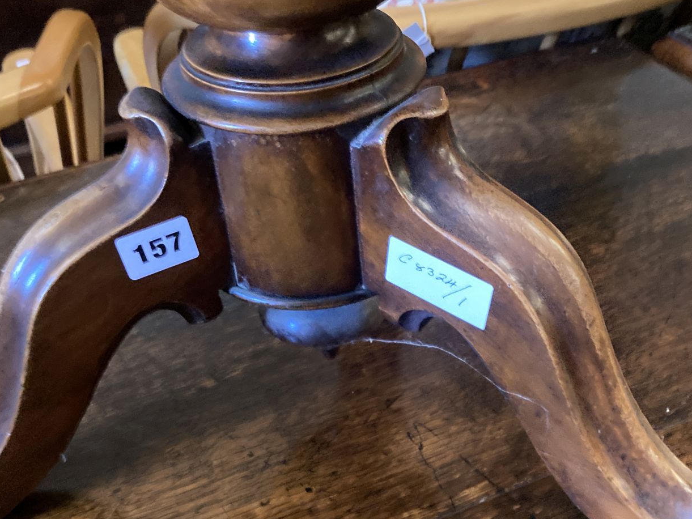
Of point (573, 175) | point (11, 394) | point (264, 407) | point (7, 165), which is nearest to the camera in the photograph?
point (11, 394)

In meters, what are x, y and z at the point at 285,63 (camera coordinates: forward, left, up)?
(0.39, 0.03, 0.09)

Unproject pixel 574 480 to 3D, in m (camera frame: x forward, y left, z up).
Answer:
(0.43, -0.12, -0.12)

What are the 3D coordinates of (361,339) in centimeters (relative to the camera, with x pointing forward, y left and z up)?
(52, -1, -5)

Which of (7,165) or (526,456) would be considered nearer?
(526,456)

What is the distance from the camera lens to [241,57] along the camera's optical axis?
15.7 inches

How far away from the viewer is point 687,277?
24.3 inches

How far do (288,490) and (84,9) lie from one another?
1.48 meters

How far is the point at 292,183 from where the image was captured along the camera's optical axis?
412 mm

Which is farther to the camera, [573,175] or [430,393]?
[573,175]

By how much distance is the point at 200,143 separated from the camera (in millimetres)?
420

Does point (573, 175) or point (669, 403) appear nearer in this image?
point (669, 403)

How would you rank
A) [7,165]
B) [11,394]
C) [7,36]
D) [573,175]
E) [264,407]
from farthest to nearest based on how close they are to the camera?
[7,36] → [7,165] → [573,175] → [264,407] → [11,394]

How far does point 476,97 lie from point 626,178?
0.63 feet

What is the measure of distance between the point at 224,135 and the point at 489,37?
20.5 inches

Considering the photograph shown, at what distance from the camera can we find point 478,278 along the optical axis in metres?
0.41

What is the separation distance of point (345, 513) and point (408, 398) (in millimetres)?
102

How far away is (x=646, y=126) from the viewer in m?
0.79

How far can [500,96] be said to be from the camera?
854mm

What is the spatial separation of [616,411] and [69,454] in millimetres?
328

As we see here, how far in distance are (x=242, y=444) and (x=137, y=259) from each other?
0.14 meters

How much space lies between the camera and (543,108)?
2.74 feet

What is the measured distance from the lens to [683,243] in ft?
2.13
